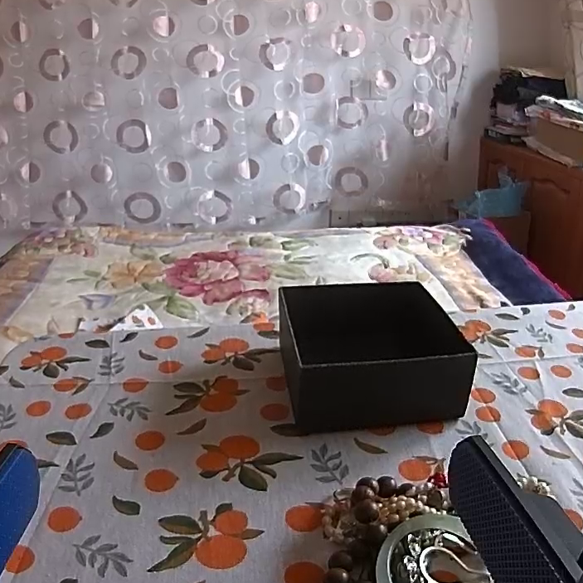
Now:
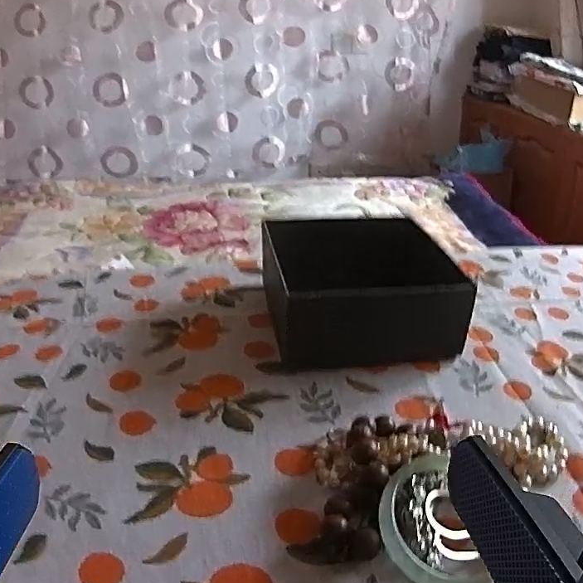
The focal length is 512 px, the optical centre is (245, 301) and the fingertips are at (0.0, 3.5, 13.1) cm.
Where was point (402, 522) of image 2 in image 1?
[397, 575]
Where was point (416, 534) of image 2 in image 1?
out of view
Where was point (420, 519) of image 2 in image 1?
[413, 572]
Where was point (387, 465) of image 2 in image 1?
[386, 524]
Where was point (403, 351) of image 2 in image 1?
[408, 414]
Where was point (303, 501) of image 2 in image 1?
[310, 554]
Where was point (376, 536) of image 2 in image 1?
out of view
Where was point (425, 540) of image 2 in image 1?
out of view
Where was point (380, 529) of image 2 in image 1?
[377, 582]
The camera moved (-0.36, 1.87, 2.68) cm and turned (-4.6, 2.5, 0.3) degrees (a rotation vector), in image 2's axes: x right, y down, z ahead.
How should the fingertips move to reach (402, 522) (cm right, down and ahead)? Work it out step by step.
In image 1: (397, 575)
Lens distortion: too large to triangulate
Depth by eye: about 20.4 cm
Right of the camera: about 7.0 cm
Down from the camera: about 9.8 cm
Offset = (right, down, depth) - fingertips = (7.0, 9.8, 20.4) - (0.0, 3.5, 13.1) = (7.0, 6.3, 7.3) cm
Is that point where the fingertips would close? no
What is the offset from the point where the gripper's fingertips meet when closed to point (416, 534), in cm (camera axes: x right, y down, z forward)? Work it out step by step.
In image 1: out of view, so can't triangulate
Depth by eye: about 20.0 cm
Right of the camera: about 7.6 cm
Down from the camera: about 10.3 cm
Offset = (right, down, depth) - fingertips = (7.6, 10.3, 20.0) - (0.0, 3.5, 13.1) = (7.6, 6.8, 6.9) cm
Is that point where the fingertips would close? no
